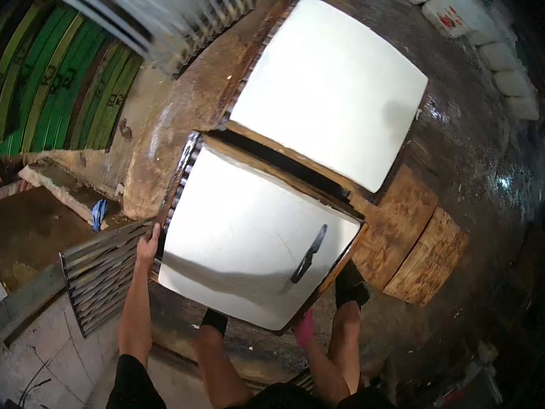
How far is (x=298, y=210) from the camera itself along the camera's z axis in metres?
0.531

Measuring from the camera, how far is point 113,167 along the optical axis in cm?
78.9

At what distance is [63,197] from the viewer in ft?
1.993

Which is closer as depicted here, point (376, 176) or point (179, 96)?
point (376, 176)

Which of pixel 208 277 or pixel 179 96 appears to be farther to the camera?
pixel 179 96

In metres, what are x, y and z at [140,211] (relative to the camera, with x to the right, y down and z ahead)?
(-0.592, 0.029, 0.809)

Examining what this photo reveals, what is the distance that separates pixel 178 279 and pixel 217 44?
89.0cm

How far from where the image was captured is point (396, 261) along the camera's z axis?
969mm

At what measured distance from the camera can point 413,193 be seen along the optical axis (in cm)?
86.8

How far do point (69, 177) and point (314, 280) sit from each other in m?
1.318

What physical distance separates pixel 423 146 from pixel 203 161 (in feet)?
3.284

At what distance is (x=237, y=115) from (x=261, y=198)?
0.758 ft

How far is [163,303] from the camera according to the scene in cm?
104.3

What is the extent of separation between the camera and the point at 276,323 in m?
0.638

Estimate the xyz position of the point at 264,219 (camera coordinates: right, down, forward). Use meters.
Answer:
(-0.021, 0.038, 0.535)

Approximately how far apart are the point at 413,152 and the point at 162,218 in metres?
1.089

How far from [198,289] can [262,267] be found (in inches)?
8.67

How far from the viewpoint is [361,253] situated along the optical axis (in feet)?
3.136

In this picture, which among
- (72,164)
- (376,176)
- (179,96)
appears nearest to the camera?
(376,176)

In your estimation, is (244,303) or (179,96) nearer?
(244,303)

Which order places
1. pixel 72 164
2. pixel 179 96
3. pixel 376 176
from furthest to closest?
pixel 72 164
pixel 179 96
pixel 376 176

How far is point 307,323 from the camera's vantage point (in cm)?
61.6

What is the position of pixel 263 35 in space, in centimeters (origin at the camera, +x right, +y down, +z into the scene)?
(-1.6, -48.2, 45.5)
